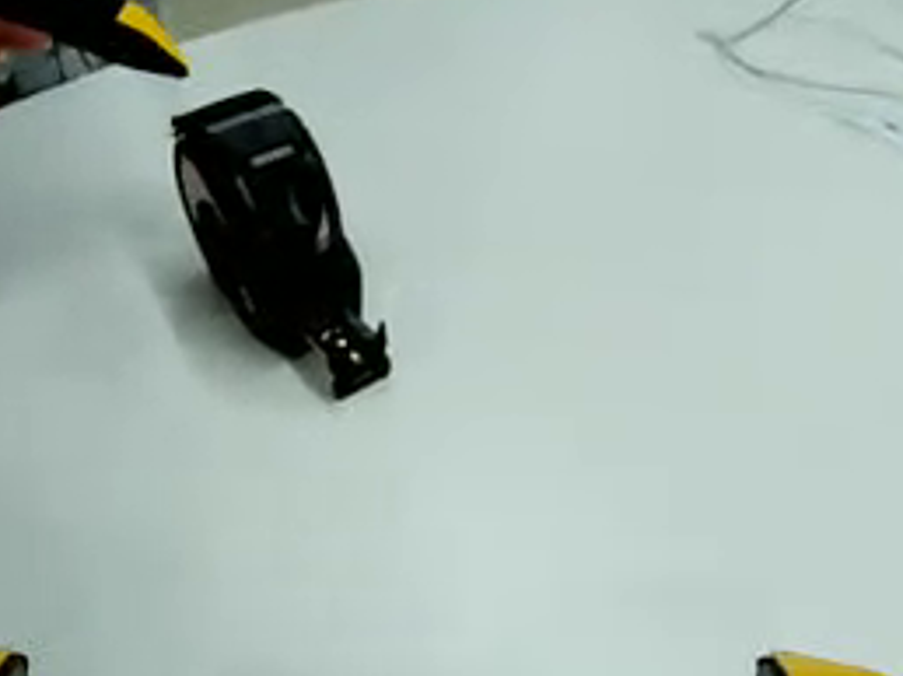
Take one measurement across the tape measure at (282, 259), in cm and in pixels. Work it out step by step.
Real span: about 11.6 cm
Edge pixels: (222, 103), (334, 394)
Span in the image = sqrt((334 - 222)^2 + (394 - 103)^2) = 312 px
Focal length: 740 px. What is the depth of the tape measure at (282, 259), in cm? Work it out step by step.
Distance from the camera = focal length * real span / span in the image = 740 * 11.6 / 312 = 27.5 cm
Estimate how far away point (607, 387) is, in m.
0.256
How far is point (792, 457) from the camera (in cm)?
22.3
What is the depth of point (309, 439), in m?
0.246
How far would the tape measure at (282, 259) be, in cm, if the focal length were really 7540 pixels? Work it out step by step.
Distance from the camera = focal length * real span / span in the image = 7540 * 11.6 / 312 = 280.3 cm
